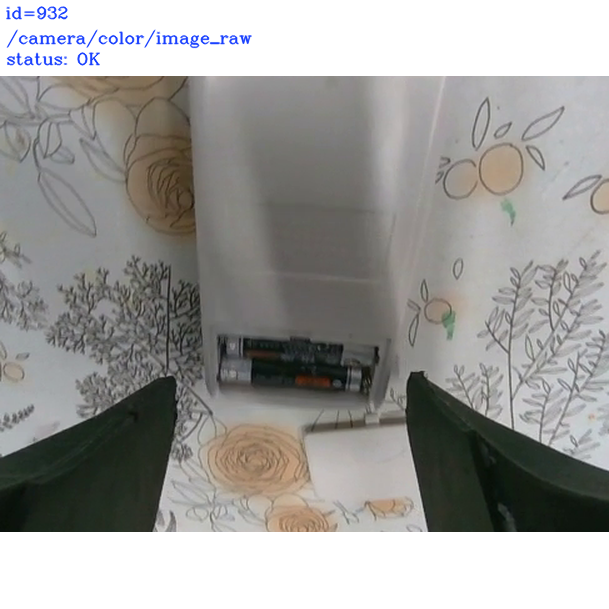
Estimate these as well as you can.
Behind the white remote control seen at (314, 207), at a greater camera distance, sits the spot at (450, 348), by 42 mm.
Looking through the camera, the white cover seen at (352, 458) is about 179 mm away.
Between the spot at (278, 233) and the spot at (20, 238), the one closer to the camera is the spot at (278, 233).
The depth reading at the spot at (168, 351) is 155 mm.
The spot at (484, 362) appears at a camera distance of 155 mm.
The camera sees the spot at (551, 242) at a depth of 134 mm.
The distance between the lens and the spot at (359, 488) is 188 mm.
